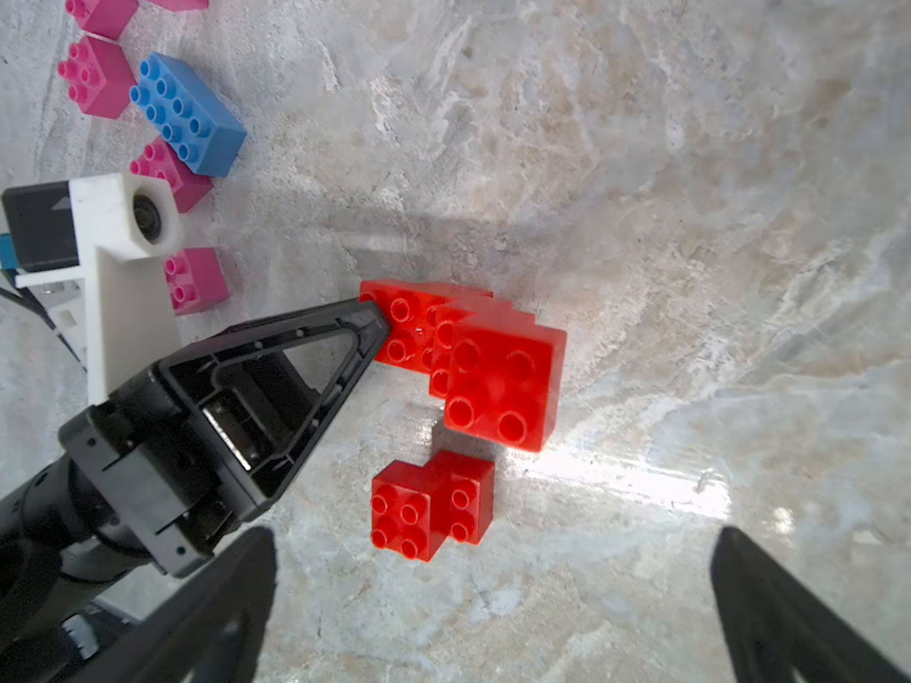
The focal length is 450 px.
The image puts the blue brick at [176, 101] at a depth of 24.7cm.
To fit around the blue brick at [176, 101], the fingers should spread 3.6cm.
